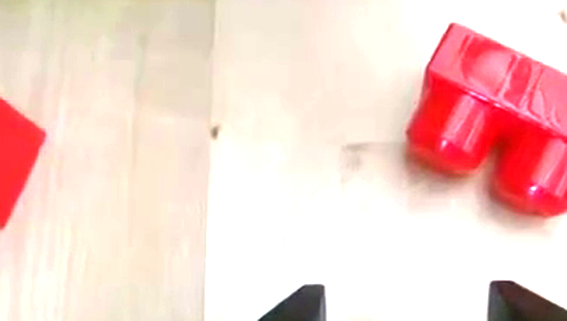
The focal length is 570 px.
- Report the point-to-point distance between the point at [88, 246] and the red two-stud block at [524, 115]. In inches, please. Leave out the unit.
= 5.9
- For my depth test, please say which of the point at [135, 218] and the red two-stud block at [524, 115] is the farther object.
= point at [135, 218]
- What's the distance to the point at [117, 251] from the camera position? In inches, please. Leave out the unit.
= 7.7
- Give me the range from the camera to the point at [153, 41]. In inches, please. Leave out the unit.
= 8.8
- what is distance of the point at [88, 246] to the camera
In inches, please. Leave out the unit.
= 7.8
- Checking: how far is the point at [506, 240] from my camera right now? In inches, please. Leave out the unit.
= 7.2
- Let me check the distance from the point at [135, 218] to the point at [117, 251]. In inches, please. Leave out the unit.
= 0.5
